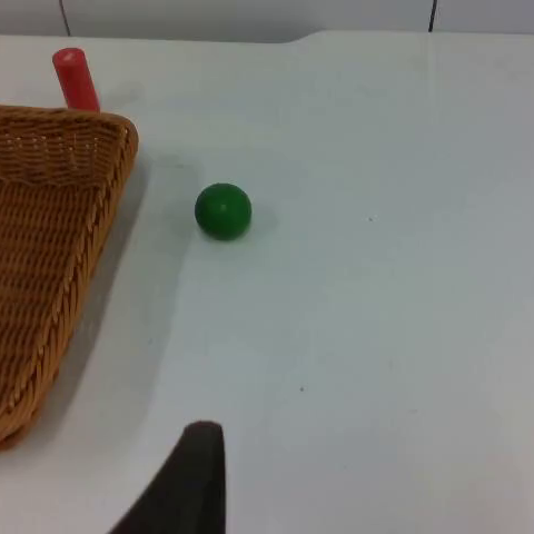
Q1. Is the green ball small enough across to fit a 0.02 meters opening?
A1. No.

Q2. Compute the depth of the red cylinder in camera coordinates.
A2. About 0.598 meters.

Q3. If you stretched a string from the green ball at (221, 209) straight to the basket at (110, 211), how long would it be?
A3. About 0.079 meters.

